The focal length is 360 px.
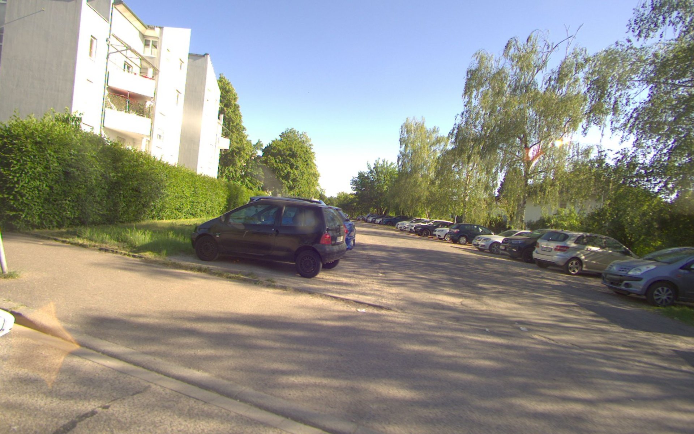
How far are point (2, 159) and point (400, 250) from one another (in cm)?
1228

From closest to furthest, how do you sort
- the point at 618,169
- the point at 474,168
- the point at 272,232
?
the point at 272,232 → the point at 618,169 → the point at 474,168

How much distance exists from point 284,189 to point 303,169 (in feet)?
18.1

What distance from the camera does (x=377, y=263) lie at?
984 centimetres

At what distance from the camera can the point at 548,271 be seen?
13.2 meters

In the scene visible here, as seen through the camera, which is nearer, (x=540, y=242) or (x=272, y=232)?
(x=272, y=232)

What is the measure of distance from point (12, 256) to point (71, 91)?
68.6 feet

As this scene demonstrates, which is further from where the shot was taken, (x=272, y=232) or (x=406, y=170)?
(x=406, y=170)

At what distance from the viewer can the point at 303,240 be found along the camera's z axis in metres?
7.13

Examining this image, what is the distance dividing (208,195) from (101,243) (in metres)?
12.4

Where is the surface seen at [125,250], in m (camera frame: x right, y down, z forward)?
(-4.86, 0.49, 7.75)

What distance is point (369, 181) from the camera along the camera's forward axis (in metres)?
71.9

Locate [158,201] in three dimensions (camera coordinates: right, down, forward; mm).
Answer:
(-7652, -959, 14318)

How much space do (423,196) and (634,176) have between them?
3227 cm

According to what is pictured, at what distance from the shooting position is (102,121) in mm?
24534

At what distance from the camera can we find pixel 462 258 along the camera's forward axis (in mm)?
13810

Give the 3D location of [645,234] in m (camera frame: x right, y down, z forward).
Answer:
(11.82, 0.31, 14.20)

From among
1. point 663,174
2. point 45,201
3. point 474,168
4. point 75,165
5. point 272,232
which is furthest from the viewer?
point 474,168

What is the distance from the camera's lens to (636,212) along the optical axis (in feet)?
40.2

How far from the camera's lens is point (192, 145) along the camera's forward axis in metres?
38.8

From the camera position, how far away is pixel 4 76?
2148cm

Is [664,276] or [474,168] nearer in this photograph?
[664,276]

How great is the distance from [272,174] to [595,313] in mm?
67273
